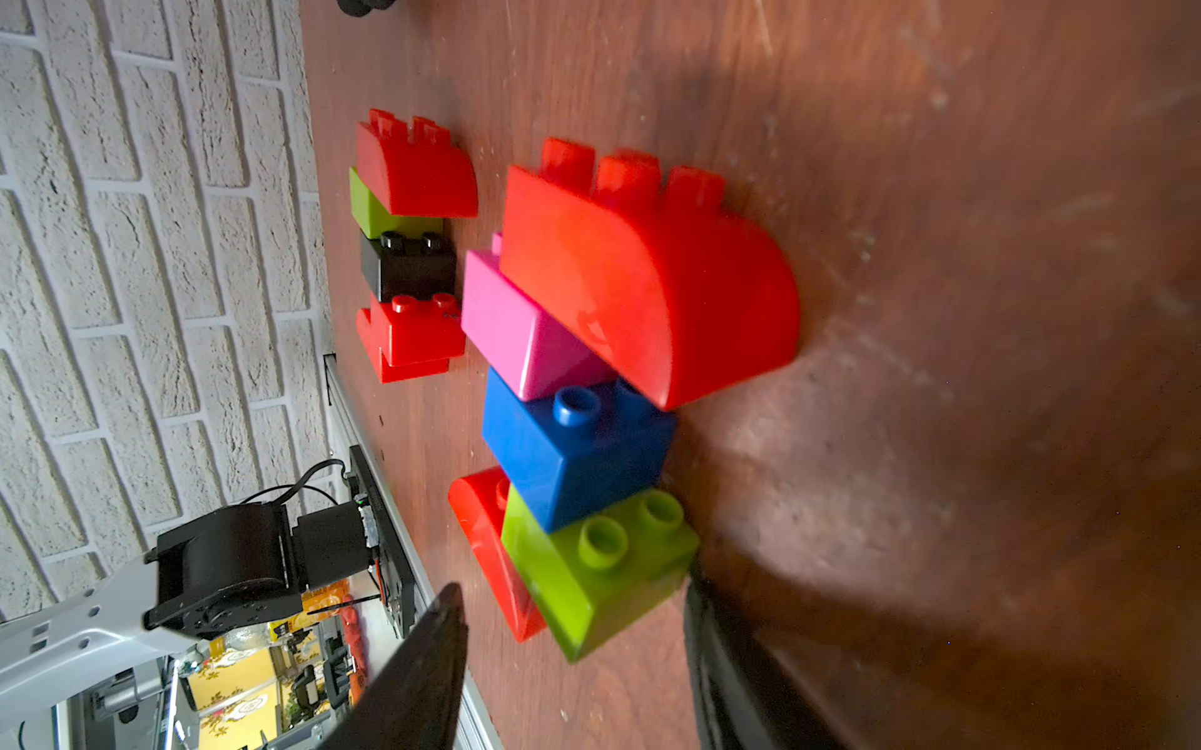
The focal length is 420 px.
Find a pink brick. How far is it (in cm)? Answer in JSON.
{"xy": [532, 350], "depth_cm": 8.2}
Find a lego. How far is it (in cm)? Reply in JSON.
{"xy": [598, 571], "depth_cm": 8.1}
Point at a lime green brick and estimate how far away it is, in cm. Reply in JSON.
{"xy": [364, 199], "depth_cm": 16.6}
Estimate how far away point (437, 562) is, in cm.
26.7
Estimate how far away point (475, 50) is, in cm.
13.6
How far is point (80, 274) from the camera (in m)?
0.447
